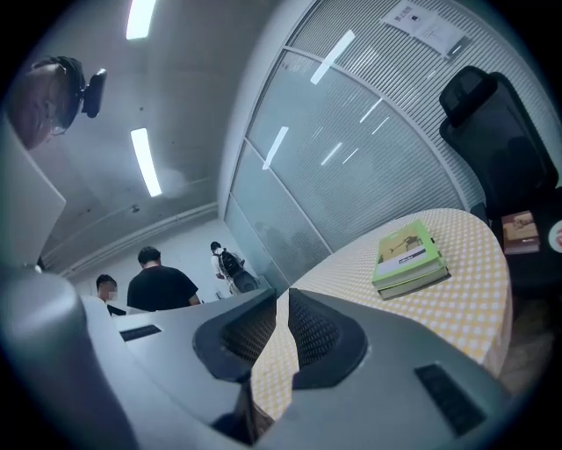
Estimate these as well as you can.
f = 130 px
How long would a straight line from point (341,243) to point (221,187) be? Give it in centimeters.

234.5 centimeters

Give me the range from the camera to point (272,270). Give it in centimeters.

224.3 centimeters

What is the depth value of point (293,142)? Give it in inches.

42.3 inches

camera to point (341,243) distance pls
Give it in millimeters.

1123 millimeters

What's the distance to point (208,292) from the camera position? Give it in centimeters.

245.8 centimeters

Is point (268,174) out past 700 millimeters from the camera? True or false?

true

